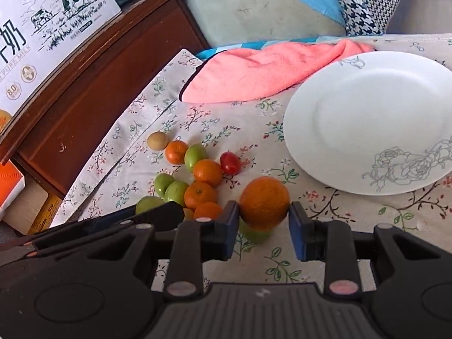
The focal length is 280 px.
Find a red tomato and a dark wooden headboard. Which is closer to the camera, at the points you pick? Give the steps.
Red tomato: pixel (230, 162), depth ≈ 28.7 cm
Dark wooden headboard: pixel (92, 79), depth ≈ 40.4 cm
Compare the depths: 28.7 < 40.4
Answer: red tomato
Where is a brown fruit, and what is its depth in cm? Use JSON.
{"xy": [158, 140], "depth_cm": 37.1}
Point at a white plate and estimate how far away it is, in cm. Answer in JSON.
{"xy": [381, 120], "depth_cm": 26.1}
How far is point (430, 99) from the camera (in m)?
0.249
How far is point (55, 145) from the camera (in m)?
0.369
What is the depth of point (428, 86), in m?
0.260
